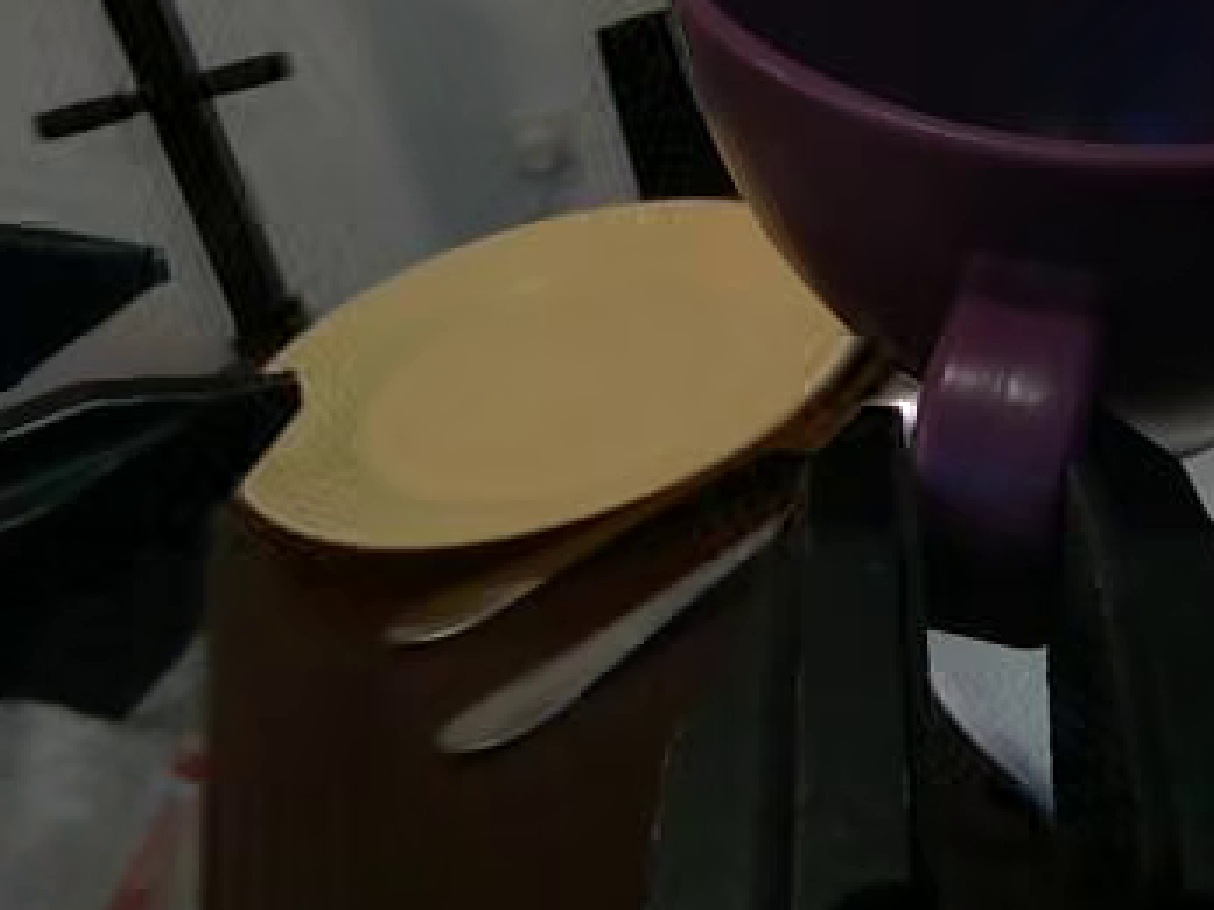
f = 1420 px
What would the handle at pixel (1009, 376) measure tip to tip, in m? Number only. 0.021
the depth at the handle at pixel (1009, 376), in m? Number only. 0.097
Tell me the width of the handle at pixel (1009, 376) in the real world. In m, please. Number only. 0.011
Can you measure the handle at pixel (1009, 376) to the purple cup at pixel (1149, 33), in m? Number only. 0.087
